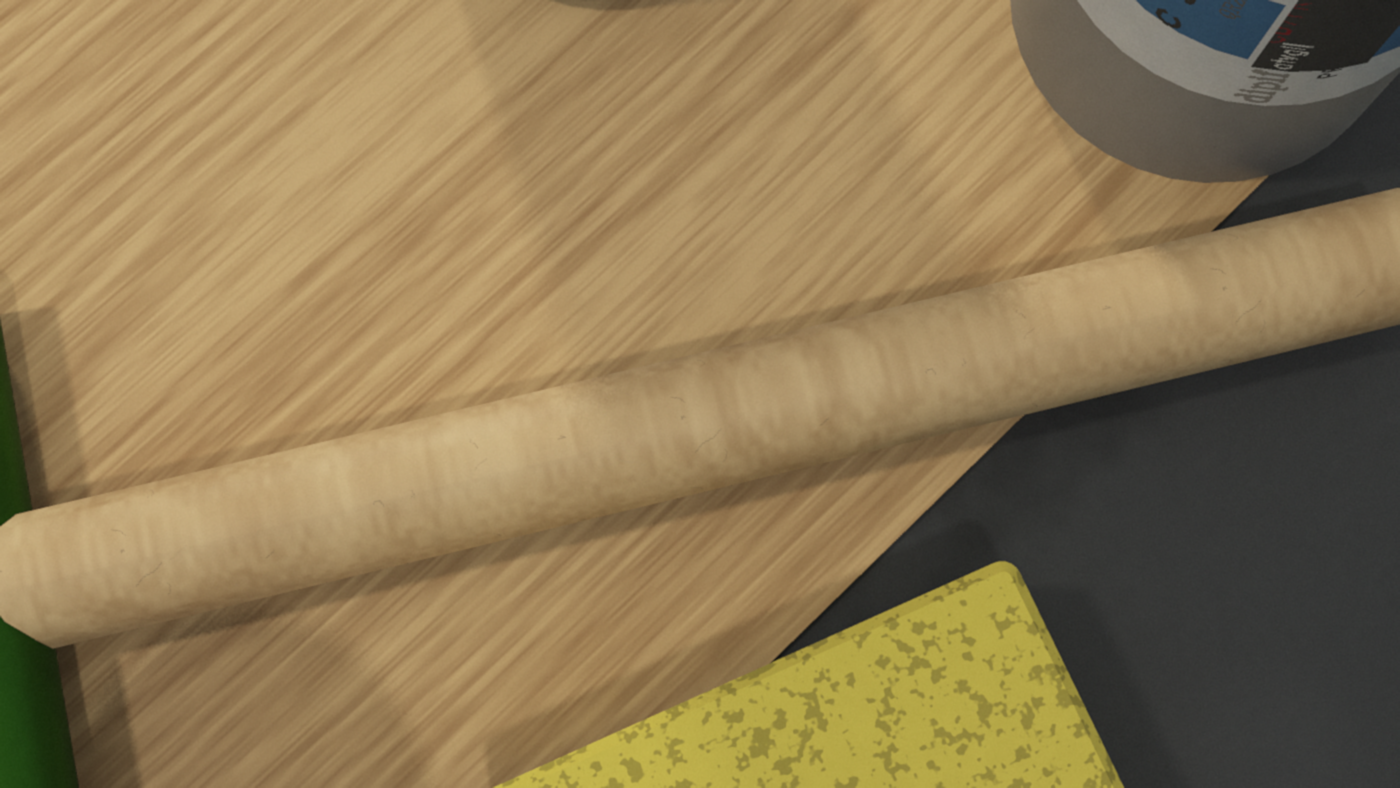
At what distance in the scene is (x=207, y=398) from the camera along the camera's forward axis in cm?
36.1

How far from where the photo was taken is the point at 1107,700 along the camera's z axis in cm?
35.0

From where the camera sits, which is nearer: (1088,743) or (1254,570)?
(1088,743)

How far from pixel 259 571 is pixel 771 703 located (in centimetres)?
9.2

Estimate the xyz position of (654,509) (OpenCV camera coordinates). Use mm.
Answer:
(-8, 21, 356)

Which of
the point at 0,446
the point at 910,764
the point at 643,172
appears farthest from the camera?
the point at 643,172

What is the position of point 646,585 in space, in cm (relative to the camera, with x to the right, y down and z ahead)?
(-1.0, 3.5, 35.3)

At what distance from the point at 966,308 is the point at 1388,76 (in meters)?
0.08

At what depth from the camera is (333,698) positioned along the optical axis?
0.35 meters

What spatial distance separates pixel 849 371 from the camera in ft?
1.10

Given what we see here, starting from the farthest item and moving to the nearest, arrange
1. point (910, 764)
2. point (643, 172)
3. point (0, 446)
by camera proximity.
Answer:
point (643, 172) → point (0, 446) → point (910, 764)

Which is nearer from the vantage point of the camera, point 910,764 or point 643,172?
point 910,764

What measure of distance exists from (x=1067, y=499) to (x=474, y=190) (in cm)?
12.7

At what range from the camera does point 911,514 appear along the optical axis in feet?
1.17

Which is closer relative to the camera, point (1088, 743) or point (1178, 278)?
point (1088, 743)

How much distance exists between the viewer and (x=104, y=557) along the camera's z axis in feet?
1.08

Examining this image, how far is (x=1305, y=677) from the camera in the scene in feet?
1.15

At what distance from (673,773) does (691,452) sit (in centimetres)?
5.6

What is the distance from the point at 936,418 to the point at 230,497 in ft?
0.41

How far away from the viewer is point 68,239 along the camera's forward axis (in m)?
0.37

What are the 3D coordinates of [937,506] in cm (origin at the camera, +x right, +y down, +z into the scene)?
(4.4, 2.1, 35.9)

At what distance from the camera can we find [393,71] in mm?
376

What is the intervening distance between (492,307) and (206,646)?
8.2cm
